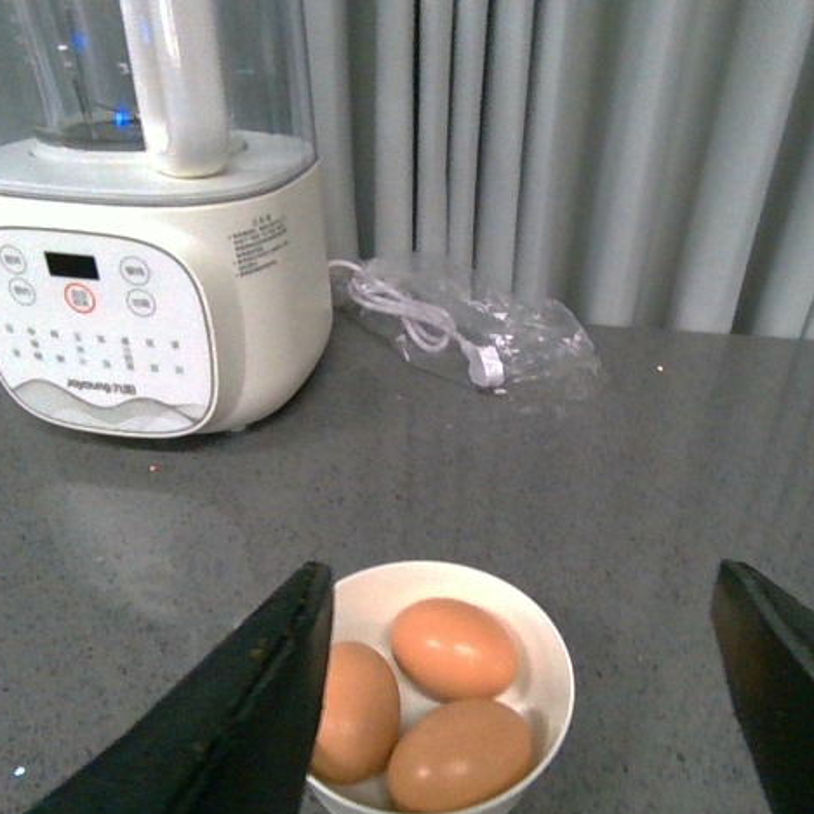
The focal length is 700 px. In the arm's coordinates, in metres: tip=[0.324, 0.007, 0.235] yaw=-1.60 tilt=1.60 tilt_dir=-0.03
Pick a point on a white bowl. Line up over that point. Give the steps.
White bowl: pixel (371, 595)
Where the gripper would land: below the picture
Offset right in the picture ~ -0.044 m
Offset up in the picture ~ 0.158 m
Picture right, in the arm's axes = (cos(yaw), sin(yaw)) = (cos(-1.60), sin(-1.60)) = (-0.029, -1.000)
Picture up, in the arm's axes = (-sin(yaw), cos(yaw)) = (1.000, -0.029)
Move = offset right * picture right + offset up * picture up = -0.044 * (-0.029, -1.000) + 0.158 * (1.000, -0.029) = (0.159, 0.039) m
New position = tip + move = (0.324, 0.007) + (0.159, 0.039) = (0.483, 0.046) m
Length of the move = sqrt(0.159**2 + 0.039**2) = 0.164 m
Already lined up (within 0.02 m)? 0.164 >= 0.02, so no
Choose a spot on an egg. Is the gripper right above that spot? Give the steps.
Egg: pixel (359, 722)
Where the gripper would land: below the picture
Offset right in the picture ~ -0.042 m
Offset up in the picture ~ 0.094 m
Picture right, in the arm's axes = (cos(yaw), sin(yaw)) = (cos(-1.60), sin(-1.60)) = (-0.029, -1.000)
Picture up, in the arm's axes = (-sin(yaw), cos(yaw)) = (1.000, -0.029)
Move = offset right * picture right + offset up * picture up = -0.042 * (-0.029, -1.000) + 0.094 * (1.000, -0.029) = (0.095, 0.039) m
New position = tip + move = (0.324, 0.007) + (0.095, 0.039) = (0.419, 0.046) m
Length of the move = sqrt(0.095**2 + 0.039**2) = 0.103 m
Lined up (within 0.02 m)? 0.103 >= 0.02, so no
